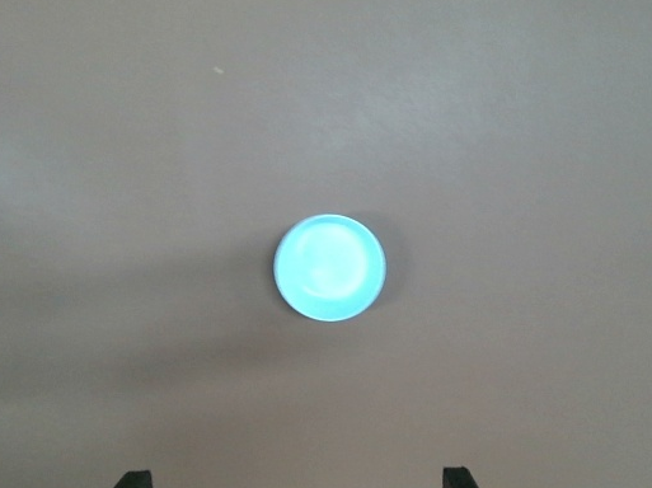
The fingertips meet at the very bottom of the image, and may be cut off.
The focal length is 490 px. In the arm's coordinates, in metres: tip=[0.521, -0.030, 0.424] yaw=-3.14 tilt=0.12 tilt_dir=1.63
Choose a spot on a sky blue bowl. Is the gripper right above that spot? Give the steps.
Sky blue bowl: at (329, 258)
Where the gripper would land: (315, 264)
Gap right in the image ~ 0.017 m
Gap up in the image ~ 0.007 m
Image right, in the arm's axes = (cos(yaw), sin(yaw)) = (cos(-3.14), sin(-3.14)) = (-1.000, -0.002)
Image up, in the arm's axes = (-sin(yaw), cos(yaw)) = (0.002, -1.000)
Move = gap right * image right + gap up * image up = 0.017 * (-1.000, -0.002) + 0.007 * (0.002, -1.000) = (-0.017, -0.007) m
New position = tip + move = (0.521, -0.030) + (-0.017, -0.007) = (0.504, -0.037) m
Length of the move = sqrt((-0.017)**2 + (-0.007)**2) = 0.018 m
Lined up (within 0.02 m)? 0.018 < 0.02, so yes
